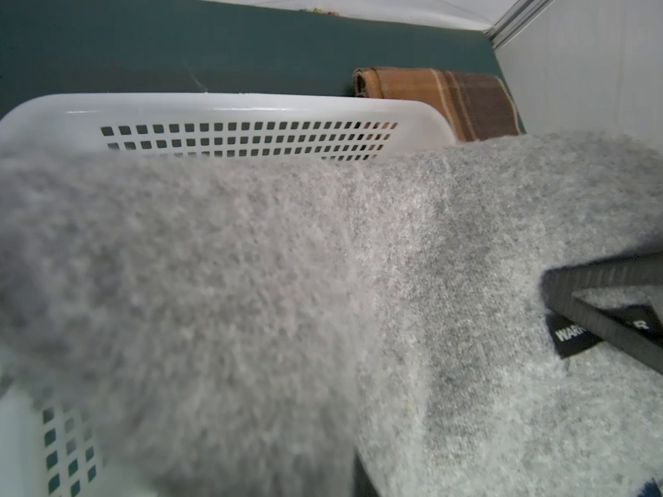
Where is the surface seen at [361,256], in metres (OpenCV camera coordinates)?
(0.014, 0.004, 0.141)

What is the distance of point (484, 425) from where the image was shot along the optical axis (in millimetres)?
152

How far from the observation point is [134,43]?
27.4 cm

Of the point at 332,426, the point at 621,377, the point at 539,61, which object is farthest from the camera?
the point at 539,61

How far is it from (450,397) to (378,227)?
90mm

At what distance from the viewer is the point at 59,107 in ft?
0.50

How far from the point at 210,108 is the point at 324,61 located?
24.4 cm

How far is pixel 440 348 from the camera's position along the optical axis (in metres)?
0.15

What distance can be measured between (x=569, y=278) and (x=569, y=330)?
0.03 meters

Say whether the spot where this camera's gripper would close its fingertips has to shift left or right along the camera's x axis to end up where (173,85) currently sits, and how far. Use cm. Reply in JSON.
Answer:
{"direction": "left", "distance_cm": 16.1}

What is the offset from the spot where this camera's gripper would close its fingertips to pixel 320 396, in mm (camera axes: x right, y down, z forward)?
(5, 0, 4)

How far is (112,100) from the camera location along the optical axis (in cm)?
16.5

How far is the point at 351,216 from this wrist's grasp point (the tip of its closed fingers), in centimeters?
8.0

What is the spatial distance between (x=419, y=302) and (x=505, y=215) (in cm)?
7.1

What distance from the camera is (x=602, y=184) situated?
17.8 centimetres

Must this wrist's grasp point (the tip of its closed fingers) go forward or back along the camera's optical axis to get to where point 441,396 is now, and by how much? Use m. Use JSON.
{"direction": "forward", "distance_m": 0.053}

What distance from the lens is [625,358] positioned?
0.509ft

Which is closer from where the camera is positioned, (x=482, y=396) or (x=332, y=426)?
(x=332, y=426)

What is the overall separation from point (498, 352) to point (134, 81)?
1.238 ft

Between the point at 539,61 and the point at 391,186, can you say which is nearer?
the point at 391,186

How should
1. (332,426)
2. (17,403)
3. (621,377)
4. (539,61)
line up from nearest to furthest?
(332,426)
(17,403)
(621,377)
(539,61)

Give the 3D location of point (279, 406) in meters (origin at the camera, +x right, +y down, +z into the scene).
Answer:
(-0.016, 0.046, 0.086)

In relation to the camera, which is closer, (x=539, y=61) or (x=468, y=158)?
(x=468, y=158)

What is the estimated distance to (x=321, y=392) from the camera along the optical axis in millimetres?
100

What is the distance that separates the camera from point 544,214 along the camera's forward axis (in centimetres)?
17.1

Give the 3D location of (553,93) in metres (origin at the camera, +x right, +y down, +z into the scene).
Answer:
(0.380, -0.252, 0.515)

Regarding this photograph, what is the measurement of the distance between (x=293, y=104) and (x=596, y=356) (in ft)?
0.78
